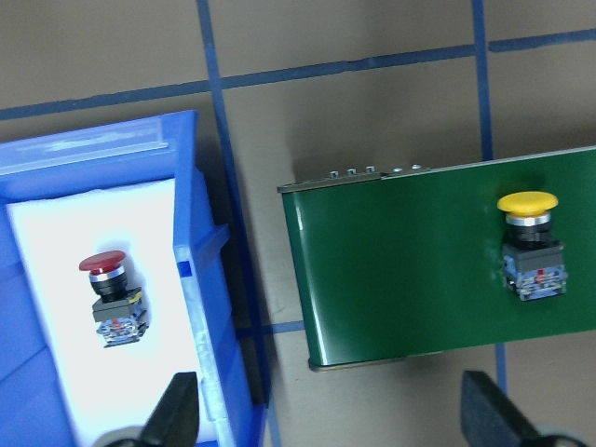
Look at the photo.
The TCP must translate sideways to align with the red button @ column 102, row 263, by 177 mm left.
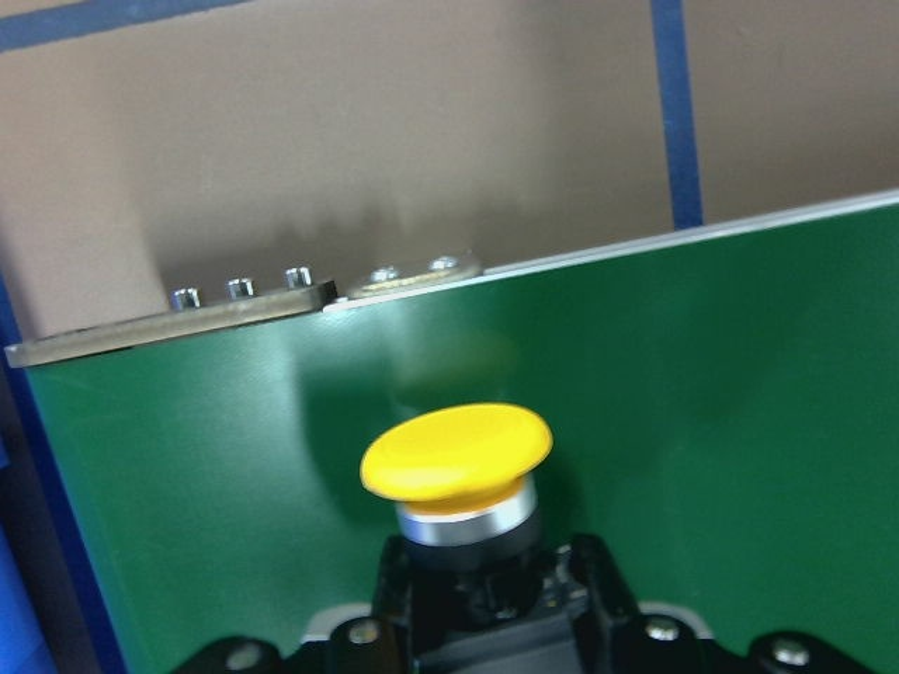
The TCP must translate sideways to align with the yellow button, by 12 mm left.
